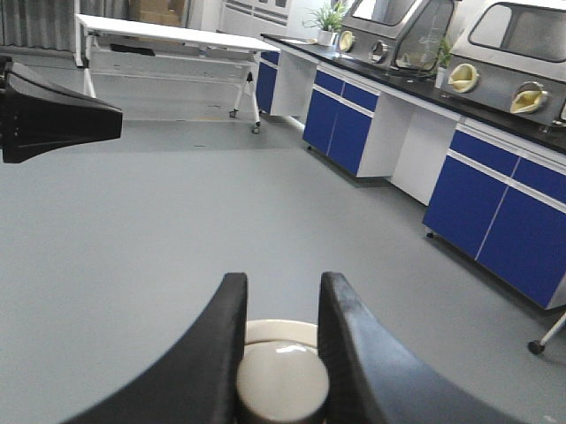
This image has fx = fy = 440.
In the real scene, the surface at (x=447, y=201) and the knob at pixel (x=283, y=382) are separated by 8.0 feet, point to point.
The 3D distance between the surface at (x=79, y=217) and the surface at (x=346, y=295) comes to 7.2 feet.
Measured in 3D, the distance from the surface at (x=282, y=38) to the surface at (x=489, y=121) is 7.8 feet.
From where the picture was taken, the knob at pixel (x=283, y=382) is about 0.3 feet away.
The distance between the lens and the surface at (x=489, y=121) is 6.9 feet.
